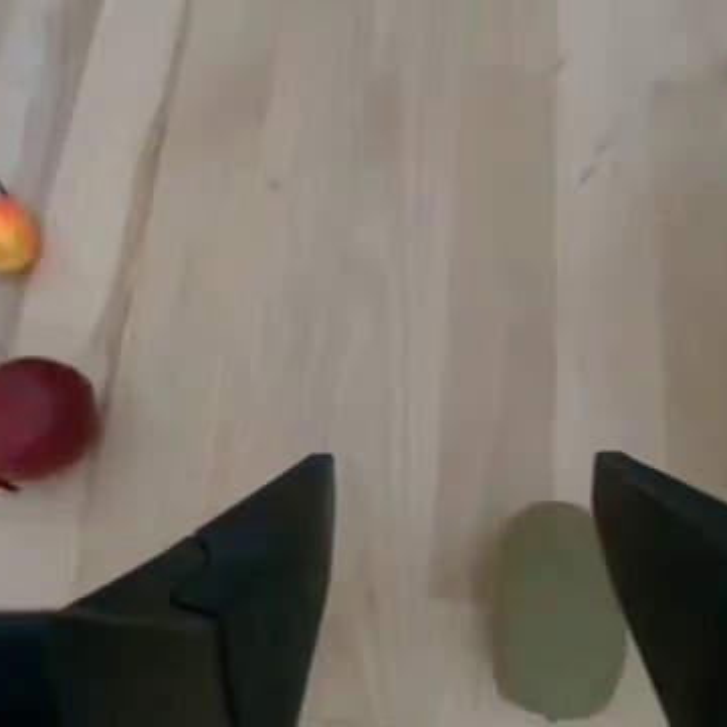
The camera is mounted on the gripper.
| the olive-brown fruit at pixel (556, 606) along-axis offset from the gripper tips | 7.6 centimetres |
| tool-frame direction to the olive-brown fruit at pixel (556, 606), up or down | down |
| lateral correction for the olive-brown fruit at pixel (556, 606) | 4.1 centimetres to the right |
